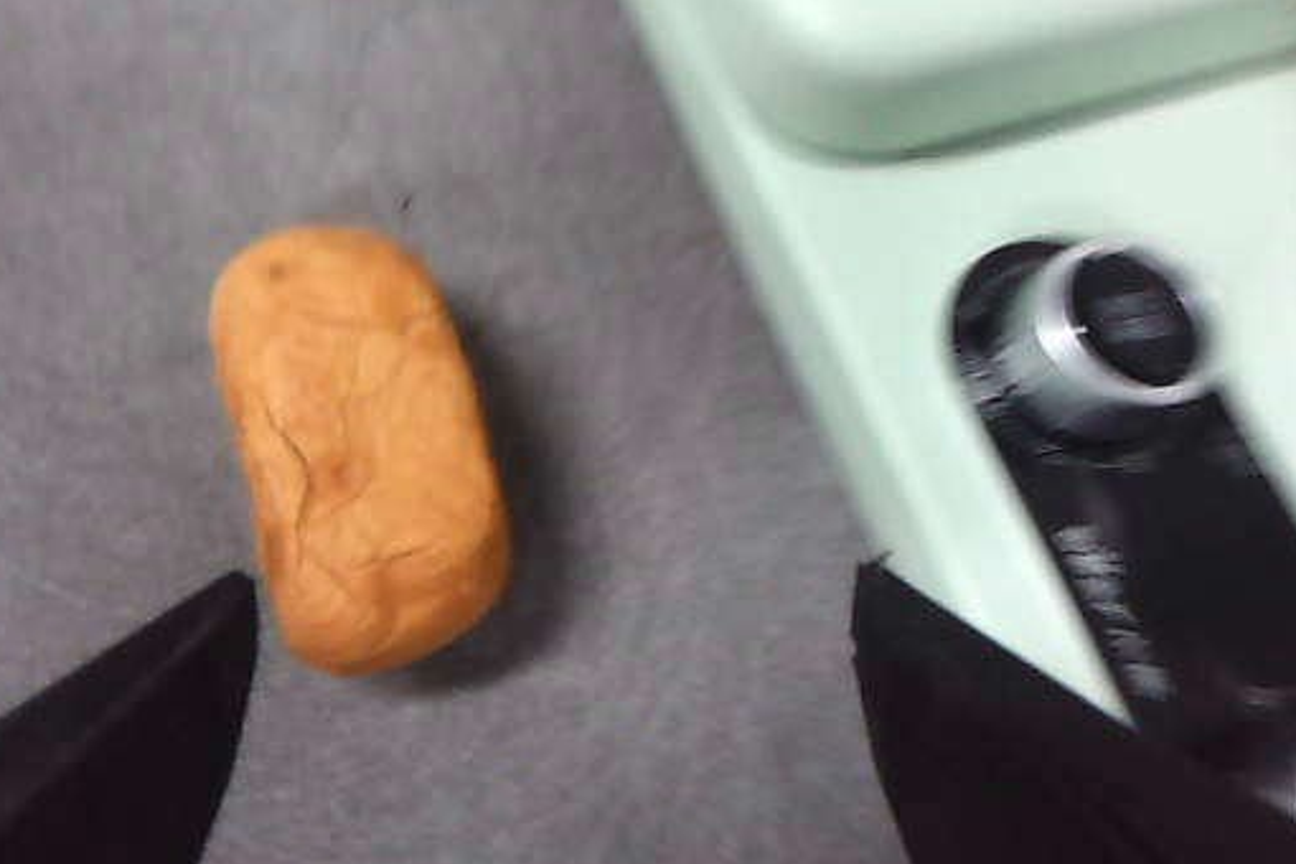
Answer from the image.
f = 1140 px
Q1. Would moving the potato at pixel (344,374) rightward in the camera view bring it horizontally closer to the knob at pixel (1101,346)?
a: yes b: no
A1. a

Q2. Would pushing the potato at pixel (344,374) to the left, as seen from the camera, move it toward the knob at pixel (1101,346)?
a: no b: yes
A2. a

